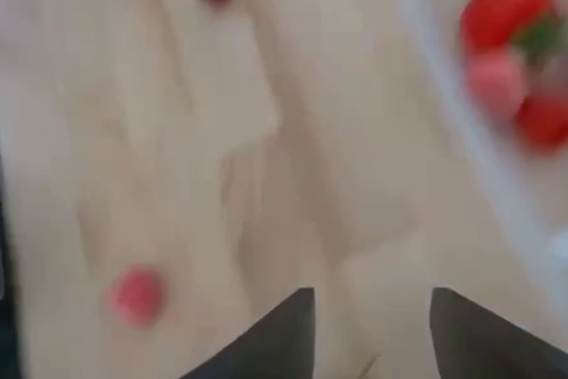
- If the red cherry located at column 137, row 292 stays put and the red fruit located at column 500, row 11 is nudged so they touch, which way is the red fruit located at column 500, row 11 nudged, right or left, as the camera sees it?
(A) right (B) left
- B
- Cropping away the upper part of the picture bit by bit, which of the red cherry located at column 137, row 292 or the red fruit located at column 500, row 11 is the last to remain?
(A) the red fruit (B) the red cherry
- B
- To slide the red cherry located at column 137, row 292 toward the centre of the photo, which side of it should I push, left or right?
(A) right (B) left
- B
